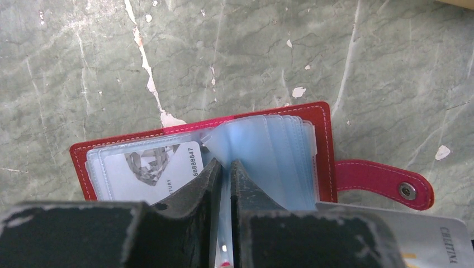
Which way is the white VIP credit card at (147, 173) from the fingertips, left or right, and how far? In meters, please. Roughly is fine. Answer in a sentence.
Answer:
The lateral shift required before the jaws line up with the white VIP credit card at (147, 173) is 0.05 m to the left.
